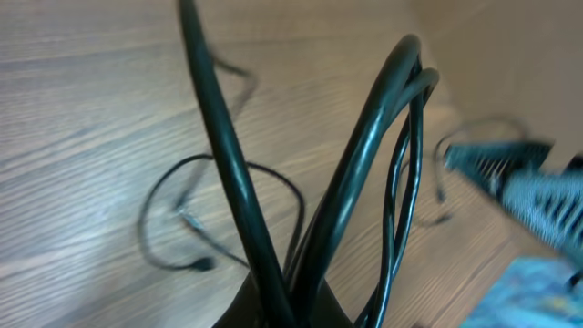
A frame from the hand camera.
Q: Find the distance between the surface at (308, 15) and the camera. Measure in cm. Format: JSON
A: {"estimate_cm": 57.5}
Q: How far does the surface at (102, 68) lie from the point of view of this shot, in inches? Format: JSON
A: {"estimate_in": 14.9}
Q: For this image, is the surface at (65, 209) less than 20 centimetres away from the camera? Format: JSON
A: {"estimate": false}
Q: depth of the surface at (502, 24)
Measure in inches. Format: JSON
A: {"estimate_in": 24.4}
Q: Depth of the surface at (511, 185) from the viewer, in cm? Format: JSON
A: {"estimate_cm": 15.0}
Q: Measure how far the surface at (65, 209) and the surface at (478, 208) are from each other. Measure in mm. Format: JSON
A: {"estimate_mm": 788}
